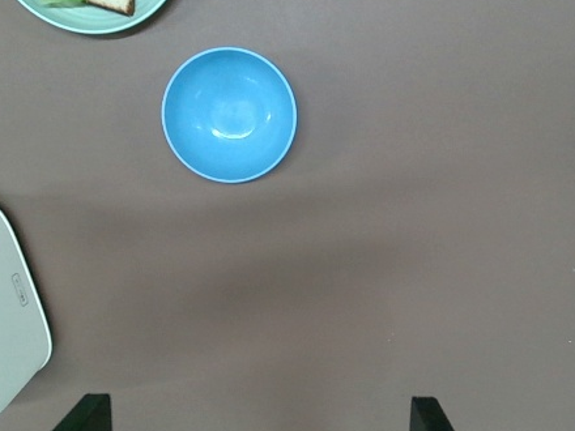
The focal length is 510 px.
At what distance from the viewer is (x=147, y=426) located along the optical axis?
2.189 feet

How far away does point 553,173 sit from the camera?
1.900ft

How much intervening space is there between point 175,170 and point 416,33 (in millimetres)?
303

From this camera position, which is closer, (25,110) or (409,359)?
(25,110)

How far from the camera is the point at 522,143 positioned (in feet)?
1.869

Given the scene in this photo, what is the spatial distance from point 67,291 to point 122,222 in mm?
114

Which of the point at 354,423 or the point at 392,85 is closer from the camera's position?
the point at 392,85

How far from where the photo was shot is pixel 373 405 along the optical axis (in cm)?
66.0

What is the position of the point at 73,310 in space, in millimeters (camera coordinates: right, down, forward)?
(-261, 116, 621)

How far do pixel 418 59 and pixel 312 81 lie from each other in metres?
0.117

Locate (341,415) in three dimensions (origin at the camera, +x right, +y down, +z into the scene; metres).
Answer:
(0.072, 0.264, 0.664)

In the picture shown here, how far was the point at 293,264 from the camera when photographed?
607mm

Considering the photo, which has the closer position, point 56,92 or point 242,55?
point 242,55

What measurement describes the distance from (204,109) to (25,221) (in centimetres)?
25.1

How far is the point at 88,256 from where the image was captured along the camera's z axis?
1.976 ft

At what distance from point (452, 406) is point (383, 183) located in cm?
32.0

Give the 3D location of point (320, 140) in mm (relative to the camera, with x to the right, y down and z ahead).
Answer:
(38, -84, 568)

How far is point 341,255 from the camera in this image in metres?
0.604

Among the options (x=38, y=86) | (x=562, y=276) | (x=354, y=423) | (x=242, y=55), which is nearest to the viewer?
(x=242, y=55)

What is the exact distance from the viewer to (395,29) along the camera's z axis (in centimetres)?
53.7

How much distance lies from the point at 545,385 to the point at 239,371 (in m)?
0.401

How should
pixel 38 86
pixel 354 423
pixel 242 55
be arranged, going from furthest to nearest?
pixel 354 423 > pixel 38 86 > pixel 242 55

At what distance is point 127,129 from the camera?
1.849 ft
